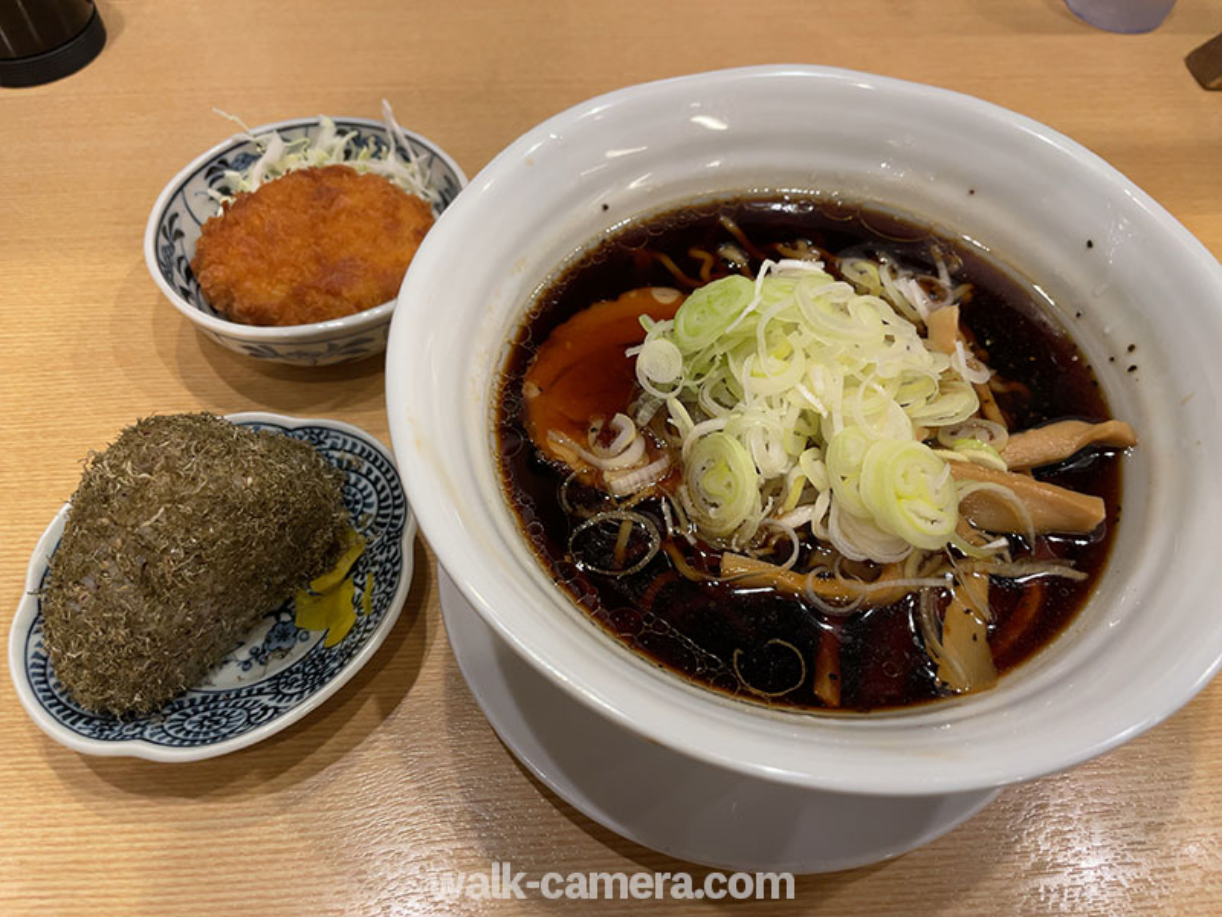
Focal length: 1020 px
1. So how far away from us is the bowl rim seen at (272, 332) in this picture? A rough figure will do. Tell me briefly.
It's 33 centimetres away.
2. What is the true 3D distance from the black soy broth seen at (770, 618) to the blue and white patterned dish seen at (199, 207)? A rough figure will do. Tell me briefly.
Best guess: 26 centimetres.
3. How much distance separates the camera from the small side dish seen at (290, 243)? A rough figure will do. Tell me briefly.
Around 35 centimetres.
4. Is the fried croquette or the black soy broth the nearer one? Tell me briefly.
The black soy broth.
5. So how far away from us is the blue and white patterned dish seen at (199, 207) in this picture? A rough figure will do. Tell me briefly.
The depth is 38 centimetres.
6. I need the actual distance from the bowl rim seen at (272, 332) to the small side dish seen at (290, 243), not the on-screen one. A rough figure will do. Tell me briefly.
About 4 centimetres.
